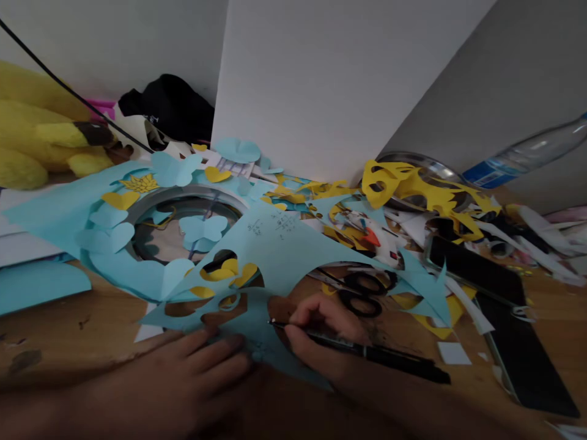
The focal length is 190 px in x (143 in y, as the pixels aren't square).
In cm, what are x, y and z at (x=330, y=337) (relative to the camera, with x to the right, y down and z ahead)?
(2.9, 12.8, 16.6)

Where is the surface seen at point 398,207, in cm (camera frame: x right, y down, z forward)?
(19.0, -3.1, 39.3)

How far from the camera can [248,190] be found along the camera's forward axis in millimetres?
237

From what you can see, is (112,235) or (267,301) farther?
(267,301)

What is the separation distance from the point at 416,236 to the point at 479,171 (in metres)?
0.217

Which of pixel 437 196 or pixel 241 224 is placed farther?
pixel 437 196

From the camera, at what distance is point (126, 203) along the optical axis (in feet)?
0.581

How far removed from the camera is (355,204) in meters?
0.351

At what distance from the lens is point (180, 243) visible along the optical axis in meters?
0.203

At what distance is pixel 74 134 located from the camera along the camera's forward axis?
19.8 cm

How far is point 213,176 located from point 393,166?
30.2 centimetres

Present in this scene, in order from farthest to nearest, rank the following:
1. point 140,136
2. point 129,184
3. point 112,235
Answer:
point 140,136
point 129,184
point 112,235

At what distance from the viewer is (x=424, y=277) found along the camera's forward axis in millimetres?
301

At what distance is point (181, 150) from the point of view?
283mm

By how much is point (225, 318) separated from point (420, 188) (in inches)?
14.90

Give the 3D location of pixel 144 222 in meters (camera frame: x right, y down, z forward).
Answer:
(-0.178, 0.004, 0.207)

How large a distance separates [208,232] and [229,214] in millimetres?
57

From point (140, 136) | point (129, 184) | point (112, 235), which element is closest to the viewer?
point (112, 235)

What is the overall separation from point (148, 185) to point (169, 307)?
17.7 centimetres

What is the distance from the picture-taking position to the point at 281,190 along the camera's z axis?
0.318 m

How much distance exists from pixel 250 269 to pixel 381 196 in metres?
0.259

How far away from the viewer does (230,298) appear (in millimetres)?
212
